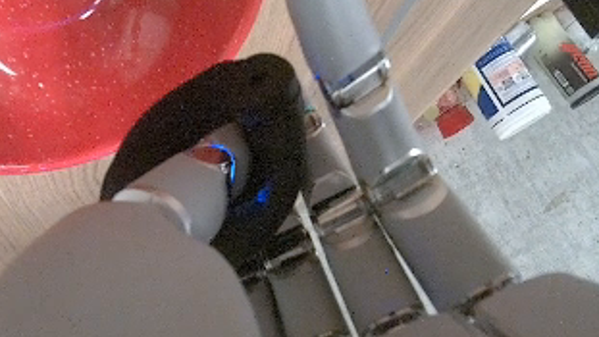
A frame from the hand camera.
The red bowl @ (22, 0) is at a depth of 19 cm.
The distance between the camera and the spot at (58, 41) comes out to 21 cm.
In camera coordinates, the spot at (83, 104) has a depth of 22 cm.
The camera sees the spot at (555, 201) at a depth of 124 cm.
Out of the spot at (401, 137) and the spot at (24, 149), closest to the camera is the spot at (401, 137).
distance from the red bowl @ (22, 0) to the spot at (480, 147) is roughly 120 cm
The distance between the camera and the spot at (480, 147) comes out to 123 cm.
The Euclidean distance from the spot at (83, 104) to the spot at (195, 0) measures 8 cm.
